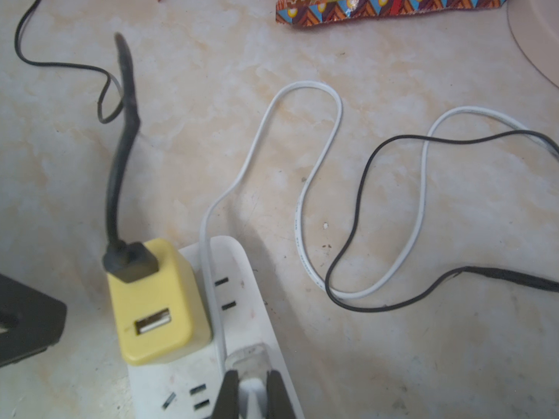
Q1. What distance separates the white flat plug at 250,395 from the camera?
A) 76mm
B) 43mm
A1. A

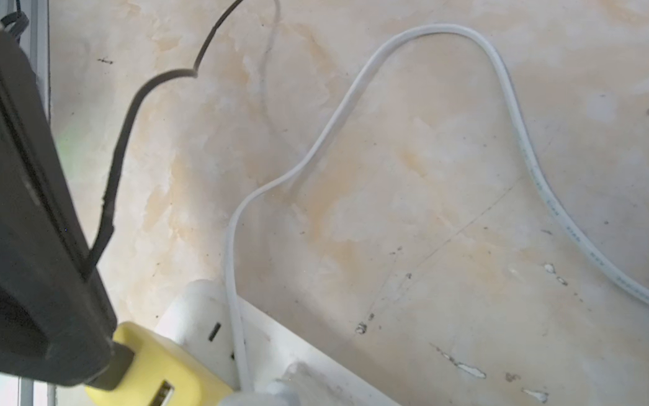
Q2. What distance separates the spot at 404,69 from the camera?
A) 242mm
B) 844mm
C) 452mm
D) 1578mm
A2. A

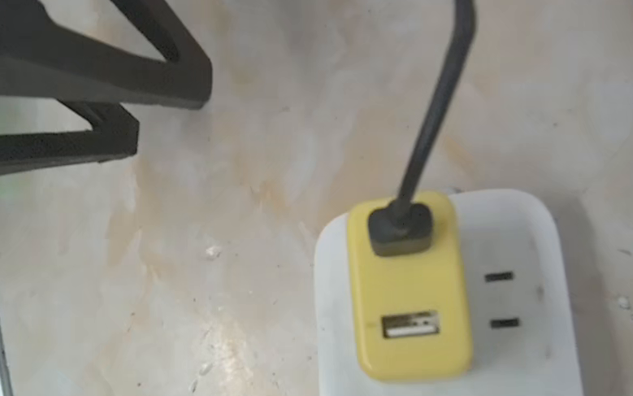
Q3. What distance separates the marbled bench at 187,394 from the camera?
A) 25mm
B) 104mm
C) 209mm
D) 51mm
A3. C

